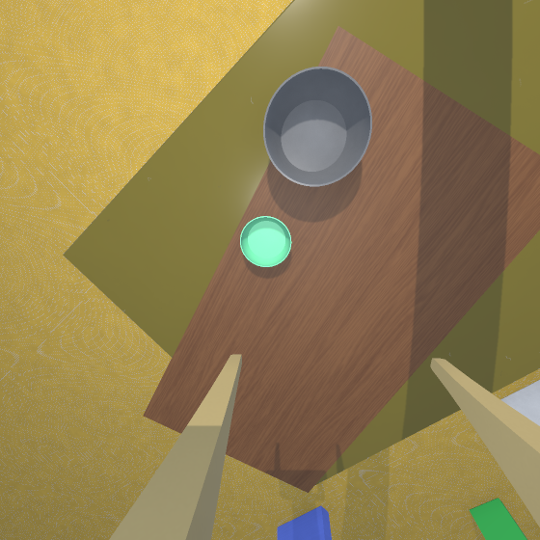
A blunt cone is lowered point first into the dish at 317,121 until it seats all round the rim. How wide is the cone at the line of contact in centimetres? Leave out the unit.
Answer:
10
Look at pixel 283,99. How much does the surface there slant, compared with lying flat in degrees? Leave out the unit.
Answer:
69
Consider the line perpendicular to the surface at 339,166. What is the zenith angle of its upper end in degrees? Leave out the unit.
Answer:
64
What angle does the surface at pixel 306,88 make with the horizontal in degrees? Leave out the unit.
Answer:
65
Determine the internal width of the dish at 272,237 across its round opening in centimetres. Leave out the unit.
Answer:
6
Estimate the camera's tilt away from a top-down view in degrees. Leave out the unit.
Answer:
18
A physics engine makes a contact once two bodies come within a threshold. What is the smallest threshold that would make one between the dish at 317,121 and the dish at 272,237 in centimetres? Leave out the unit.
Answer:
4
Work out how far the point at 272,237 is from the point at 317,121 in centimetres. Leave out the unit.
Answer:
13
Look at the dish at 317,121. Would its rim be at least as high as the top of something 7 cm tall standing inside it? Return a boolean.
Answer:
False
